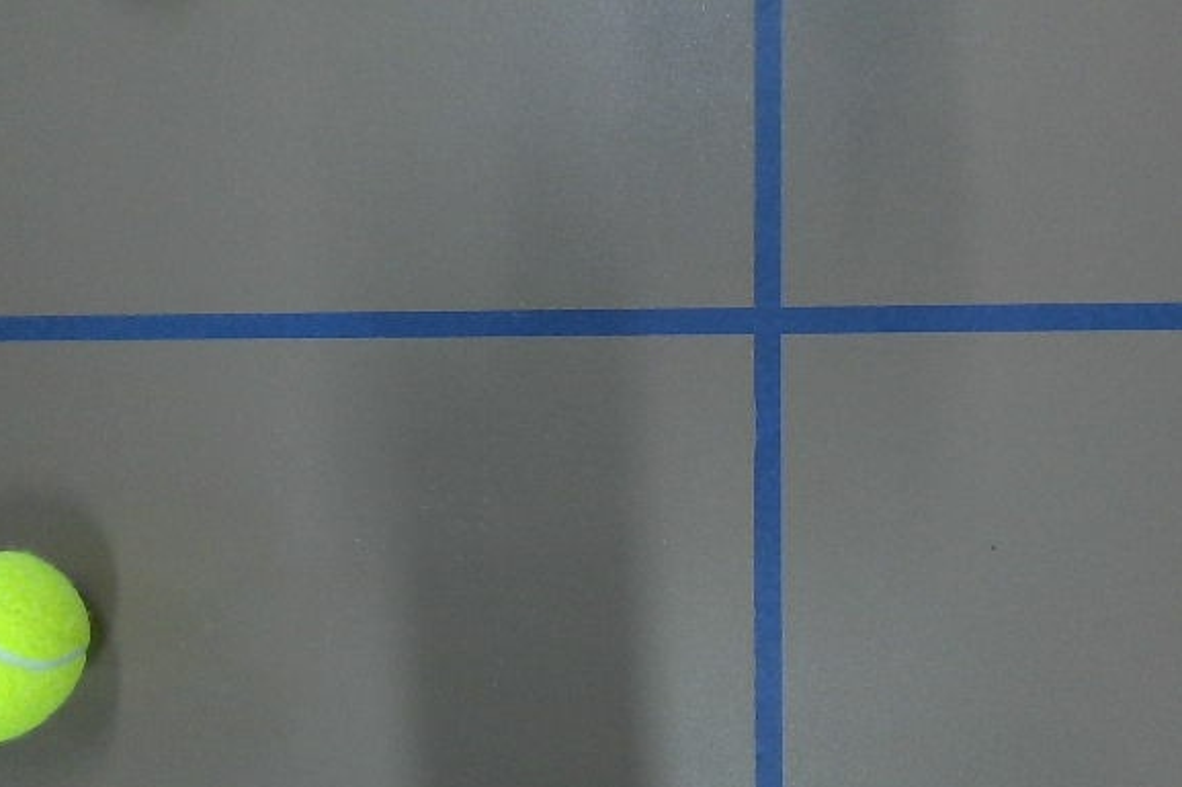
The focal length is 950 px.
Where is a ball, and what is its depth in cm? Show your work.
Location: (39, 615)
Opposite edges: (40, 560), (40, 724)
Size in the image = 724 - 560 = 164 px
Physical size ≈ 5.7 cm
Depth = focal length × physical size / size in the image = 950 × 5.7 / 164 = 33.0 cm
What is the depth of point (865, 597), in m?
0.351
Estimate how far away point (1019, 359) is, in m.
0.349
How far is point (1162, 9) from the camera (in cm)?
34.7
